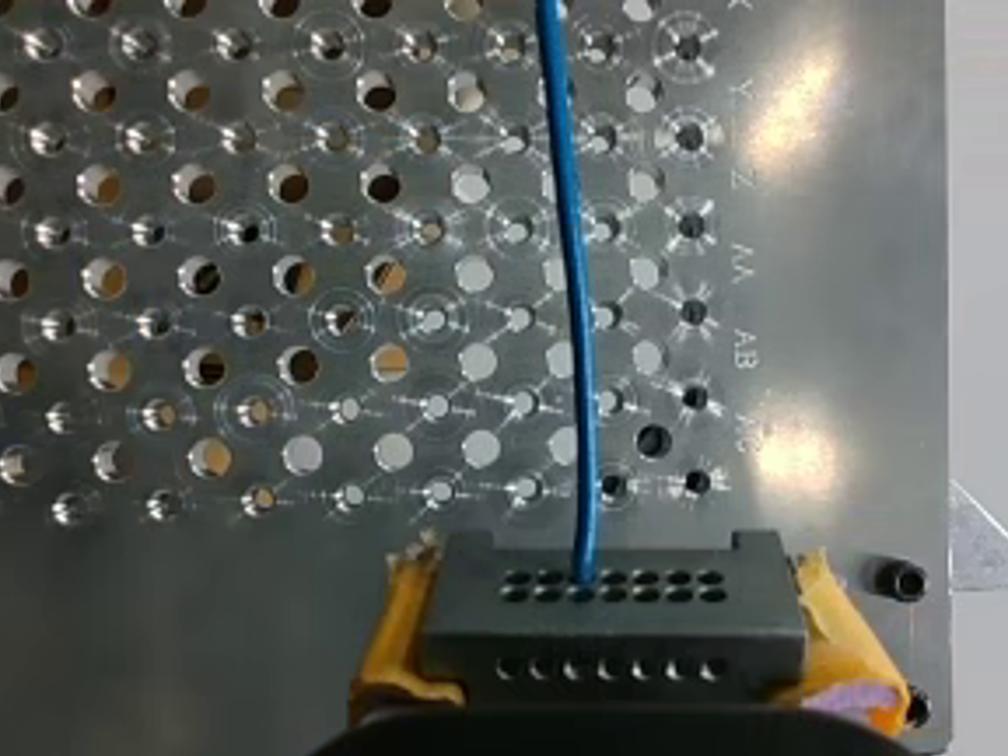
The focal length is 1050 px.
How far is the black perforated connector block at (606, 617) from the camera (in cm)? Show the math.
Real size ~ 3.9 cm
Endpoints: (428, 617), (799, 617)
Size in pixels = 799 - 428 = 371 px
Distance = focal length * real size / size in pixels = 1050 * 3.9 / 371 = 11.0 cm
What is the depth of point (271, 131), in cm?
23.3
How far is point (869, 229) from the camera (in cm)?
24.9
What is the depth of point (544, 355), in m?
0.242
